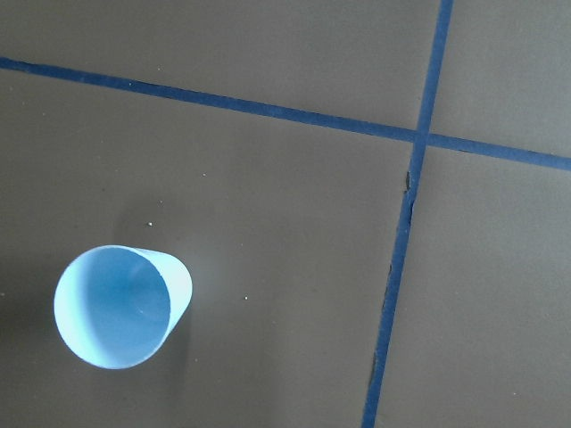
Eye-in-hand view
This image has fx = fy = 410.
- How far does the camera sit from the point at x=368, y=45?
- approximately 33.4 centimeters
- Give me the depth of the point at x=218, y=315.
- approximately 33.7 centimeters
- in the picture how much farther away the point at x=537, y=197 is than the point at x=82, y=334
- approximately 5.5 centimeters
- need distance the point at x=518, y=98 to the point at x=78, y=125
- approximately 36.0 centimeters
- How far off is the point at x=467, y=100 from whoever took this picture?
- approximately 32.9 centimeters
